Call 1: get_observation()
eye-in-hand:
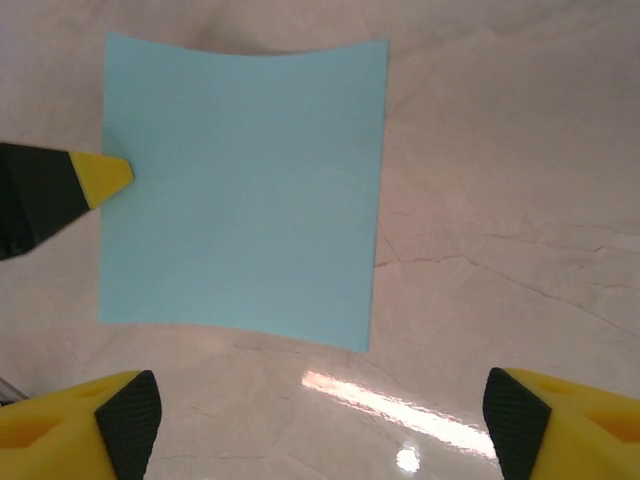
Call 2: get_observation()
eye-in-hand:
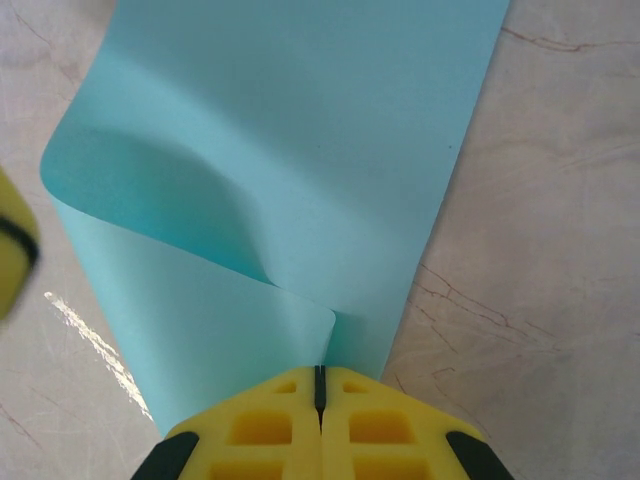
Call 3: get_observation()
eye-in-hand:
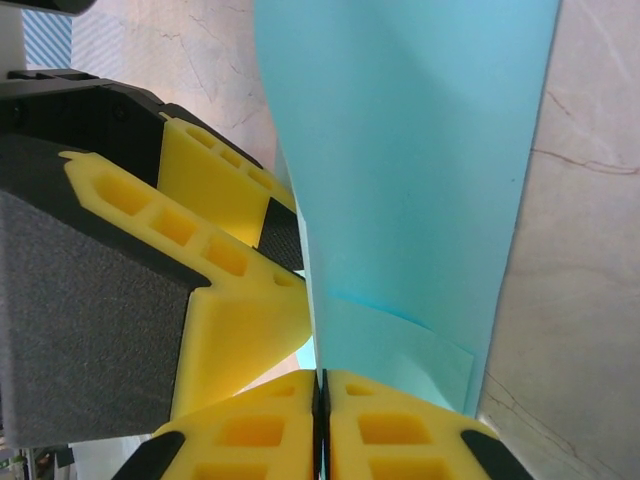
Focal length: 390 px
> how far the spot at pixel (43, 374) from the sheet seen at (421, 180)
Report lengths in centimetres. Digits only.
9.1
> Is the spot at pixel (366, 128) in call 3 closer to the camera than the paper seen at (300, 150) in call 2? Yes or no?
No.
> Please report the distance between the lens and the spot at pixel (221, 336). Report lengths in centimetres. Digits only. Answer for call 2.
10.2
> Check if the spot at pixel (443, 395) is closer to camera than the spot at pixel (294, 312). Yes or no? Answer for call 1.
Yes.
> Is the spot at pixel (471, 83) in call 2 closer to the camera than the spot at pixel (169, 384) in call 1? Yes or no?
Yes.
